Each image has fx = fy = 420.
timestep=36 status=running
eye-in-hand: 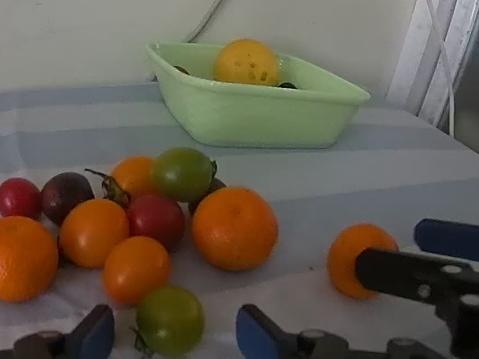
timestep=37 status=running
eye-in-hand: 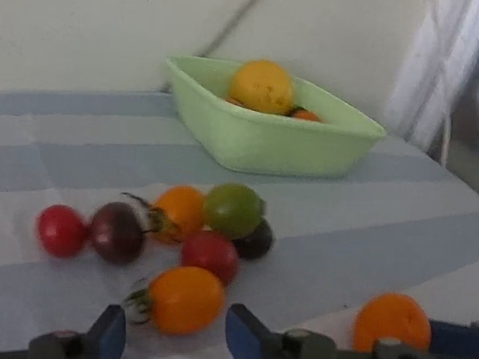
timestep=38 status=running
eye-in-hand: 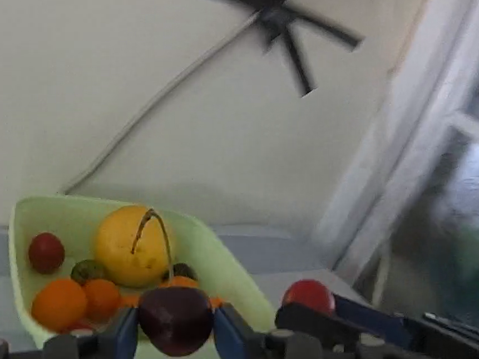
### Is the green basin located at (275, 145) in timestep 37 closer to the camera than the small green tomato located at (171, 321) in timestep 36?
Nope

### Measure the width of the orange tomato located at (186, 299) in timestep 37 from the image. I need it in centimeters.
~3.0 cm

